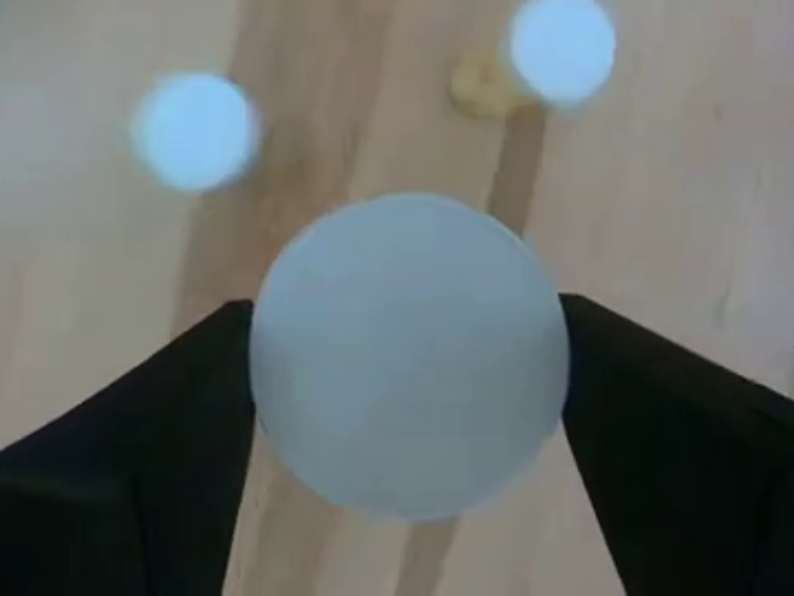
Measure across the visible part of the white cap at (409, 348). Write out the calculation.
Real size ≈ 4.3 cm
Edge pixels: (409, 193), (409, 519)
Apparent size = 519 − 193 = 326 px
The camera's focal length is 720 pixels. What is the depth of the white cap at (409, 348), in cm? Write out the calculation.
Depth = focal length × real size / apparent size = 720 × 4.3 / 326 = 9.5 cm
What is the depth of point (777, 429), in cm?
6.4
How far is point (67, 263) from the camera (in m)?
0.21
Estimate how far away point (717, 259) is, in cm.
24.2
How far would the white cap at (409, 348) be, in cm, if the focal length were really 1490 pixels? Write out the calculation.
Depth = focal length × real size / apparent size = 1490 × 4.3 / 326 = 19.7 cm
